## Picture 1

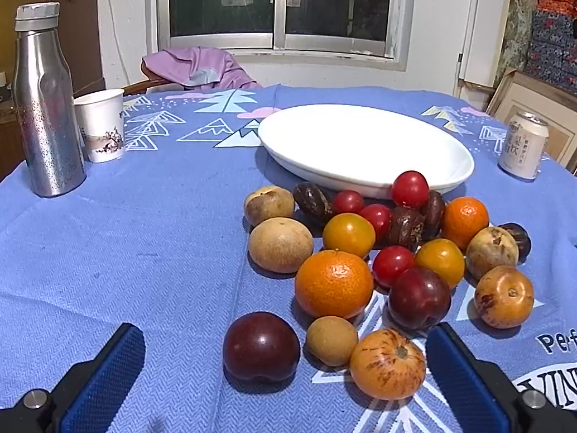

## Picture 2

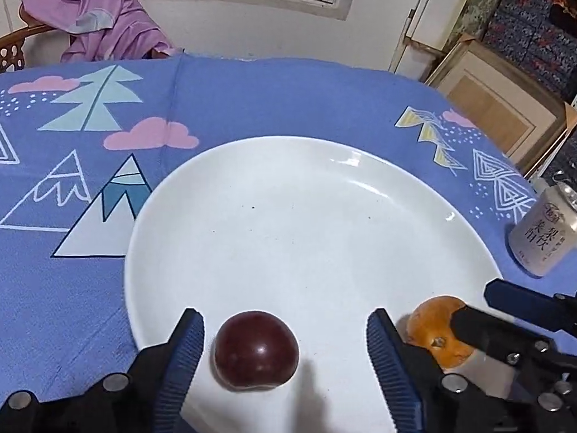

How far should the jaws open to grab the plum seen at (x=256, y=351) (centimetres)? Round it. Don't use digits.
four centimetres
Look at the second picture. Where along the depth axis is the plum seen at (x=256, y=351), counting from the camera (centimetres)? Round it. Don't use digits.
fourteen centimetres
